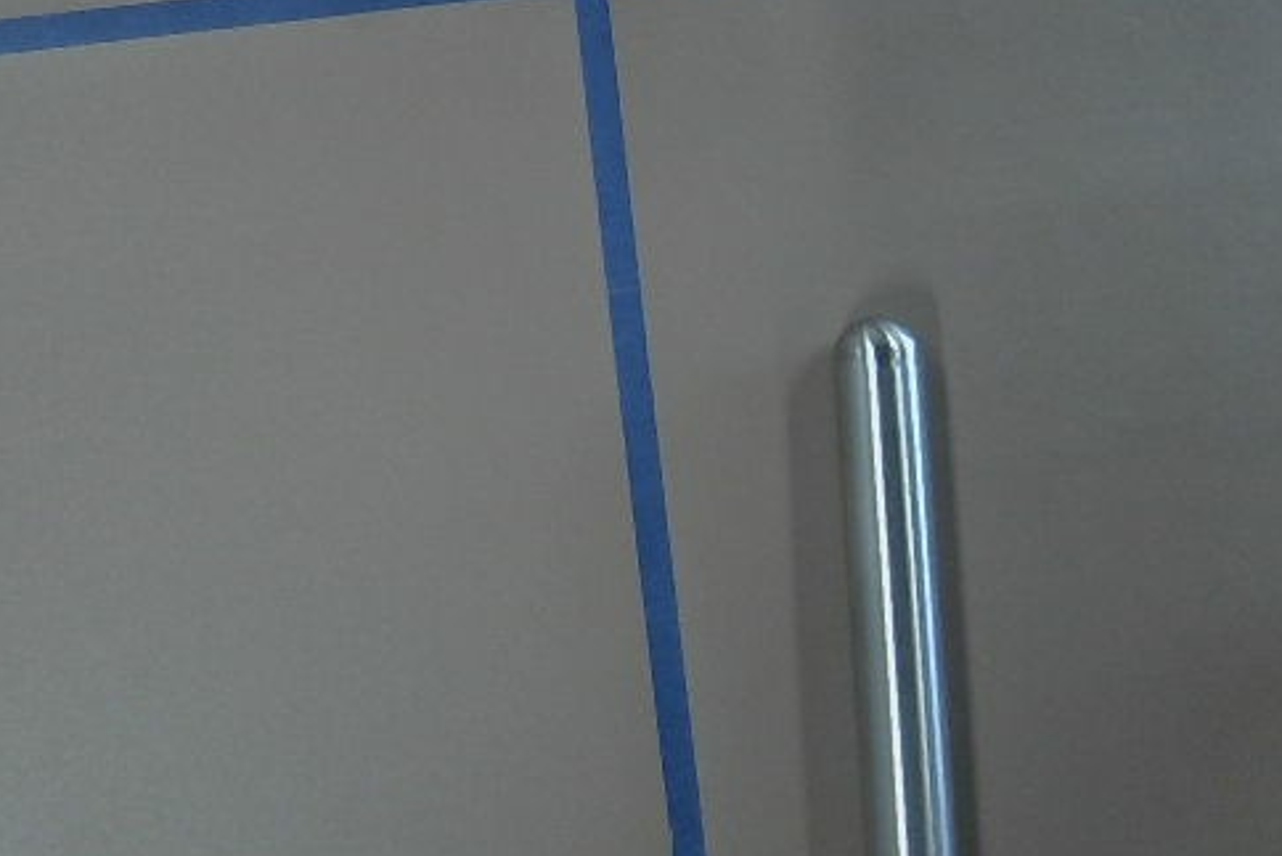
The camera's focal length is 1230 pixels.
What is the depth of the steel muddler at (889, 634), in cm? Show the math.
Actual span ≈ 2.5 cm
Endpoints: (857, 636), (944, 631)
Apparent span = √((944 − 857)² + (636 − 631)²) = 87 px
Distance = focal length × actual span / apparent span = 1230 × 2.5 / 87 = 35.3 cm
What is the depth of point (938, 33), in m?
0.36
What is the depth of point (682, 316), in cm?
36.0
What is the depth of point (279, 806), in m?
0.36
